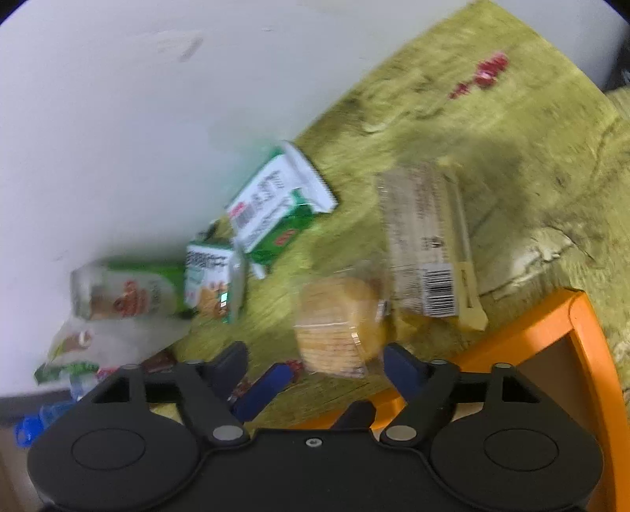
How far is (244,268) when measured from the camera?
30.0 centimetres

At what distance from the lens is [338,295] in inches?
6.71

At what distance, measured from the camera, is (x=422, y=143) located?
0.20 metres

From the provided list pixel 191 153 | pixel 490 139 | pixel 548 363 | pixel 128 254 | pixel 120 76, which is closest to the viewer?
pixel 120 76

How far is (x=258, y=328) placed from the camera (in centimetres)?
30.1

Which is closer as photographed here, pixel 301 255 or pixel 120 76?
pixel 120 76

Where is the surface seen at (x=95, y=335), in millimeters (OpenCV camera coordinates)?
(-277, 75, 289)

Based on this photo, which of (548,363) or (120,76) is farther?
(548,363)

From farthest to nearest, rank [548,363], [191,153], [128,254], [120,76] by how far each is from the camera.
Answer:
[128,254], [191,153], [548,363], [120,76]

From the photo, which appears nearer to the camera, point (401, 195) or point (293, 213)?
point (401, 195)

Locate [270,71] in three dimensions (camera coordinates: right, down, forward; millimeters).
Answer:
(-34, -156, 183)

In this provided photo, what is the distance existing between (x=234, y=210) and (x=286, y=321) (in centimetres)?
12.0

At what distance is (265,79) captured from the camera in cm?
18.8

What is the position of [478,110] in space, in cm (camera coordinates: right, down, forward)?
(12.3, -12.5, 17.1)

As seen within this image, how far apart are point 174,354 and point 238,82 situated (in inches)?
15.28

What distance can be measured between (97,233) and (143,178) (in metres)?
0.09

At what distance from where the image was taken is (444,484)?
3.8cm

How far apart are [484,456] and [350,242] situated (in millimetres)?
206

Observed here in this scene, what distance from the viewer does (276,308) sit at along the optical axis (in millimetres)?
286

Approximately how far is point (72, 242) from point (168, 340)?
18.4cm

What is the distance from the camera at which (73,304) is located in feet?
0.81

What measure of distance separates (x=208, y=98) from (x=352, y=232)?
6.23 inches

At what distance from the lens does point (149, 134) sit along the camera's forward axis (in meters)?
0.18
